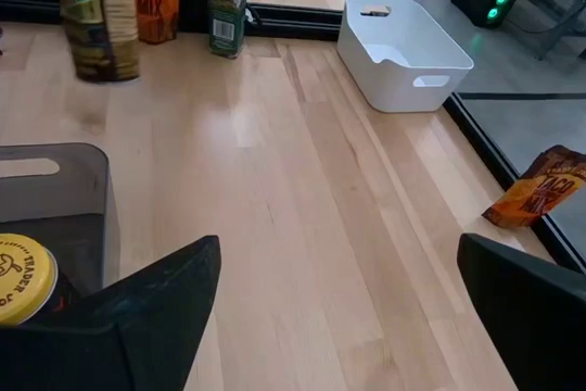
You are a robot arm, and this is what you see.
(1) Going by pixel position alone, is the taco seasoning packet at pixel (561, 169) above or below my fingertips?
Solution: above
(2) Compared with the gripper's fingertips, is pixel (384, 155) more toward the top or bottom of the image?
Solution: top
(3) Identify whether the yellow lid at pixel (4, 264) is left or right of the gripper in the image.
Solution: left
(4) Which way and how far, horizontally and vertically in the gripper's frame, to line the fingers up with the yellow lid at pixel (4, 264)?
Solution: 15.7 centimeters left and 3.7 centimeters down
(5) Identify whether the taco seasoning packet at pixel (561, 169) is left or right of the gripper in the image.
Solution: right
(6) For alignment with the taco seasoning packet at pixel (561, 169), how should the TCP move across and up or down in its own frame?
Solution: 25.0 centimeters right and 4.5 centimeters down
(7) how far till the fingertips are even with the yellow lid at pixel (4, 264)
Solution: 5.3 centimeters
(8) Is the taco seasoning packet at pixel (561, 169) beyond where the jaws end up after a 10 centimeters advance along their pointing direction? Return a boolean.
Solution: true
